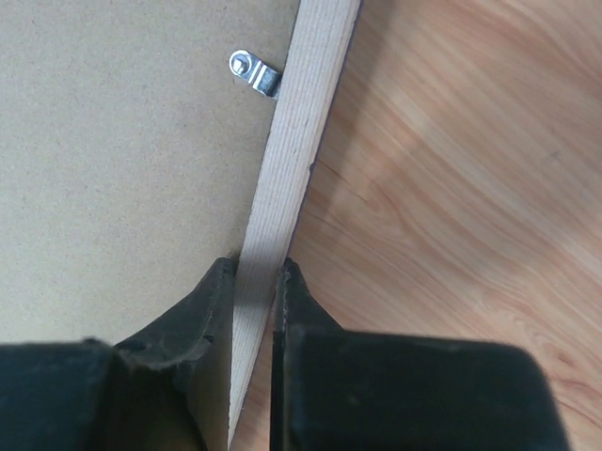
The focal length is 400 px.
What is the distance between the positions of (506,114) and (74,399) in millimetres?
132

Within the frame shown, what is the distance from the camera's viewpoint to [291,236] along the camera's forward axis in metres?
0.138

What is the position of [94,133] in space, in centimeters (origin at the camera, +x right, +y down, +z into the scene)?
(-7.7, -3.4, 14.4)

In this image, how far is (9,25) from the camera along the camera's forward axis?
13.1 cm

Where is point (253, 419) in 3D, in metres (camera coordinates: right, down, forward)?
(-0.023, 0.092, 0.190)

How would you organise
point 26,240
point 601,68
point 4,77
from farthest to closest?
point 26,240 > point 4,77 > point 601,68

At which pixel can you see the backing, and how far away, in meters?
(60, 169), 0.150 meters

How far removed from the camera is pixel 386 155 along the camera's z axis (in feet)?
0.443

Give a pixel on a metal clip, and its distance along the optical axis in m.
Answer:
(256, 72), 0.129 m

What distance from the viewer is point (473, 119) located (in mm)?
127

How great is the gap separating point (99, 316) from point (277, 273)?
9.1cm

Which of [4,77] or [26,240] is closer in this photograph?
[4,77]

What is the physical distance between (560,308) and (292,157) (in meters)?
0.107

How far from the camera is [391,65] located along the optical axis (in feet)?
0.408

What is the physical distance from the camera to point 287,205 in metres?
0.134

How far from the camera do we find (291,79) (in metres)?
0.120

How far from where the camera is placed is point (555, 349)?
154 millimetres

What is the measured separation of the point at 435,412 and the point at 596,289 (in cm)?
14.3

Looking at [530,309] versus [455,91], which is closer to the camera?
[455,91]
